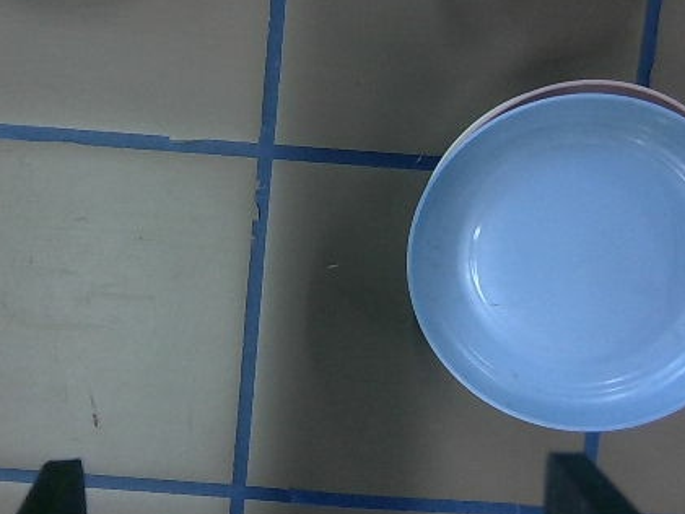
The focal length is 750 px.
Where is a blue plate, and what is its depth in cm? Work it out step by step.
Location: (584, 231)
Edge pixels: (587, 95), (587, 430)
Size in pixels = 430 - 95 = 335 px
Physical size ≈ 21.2 cm
Distance = focal length · physical size / size in pixels = 750 · 21.2 / 335 = 47.5 cm
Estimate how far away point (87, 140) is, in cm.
49.7
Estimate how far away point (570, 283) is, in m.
0.503
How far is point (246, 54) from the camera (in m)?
0.490
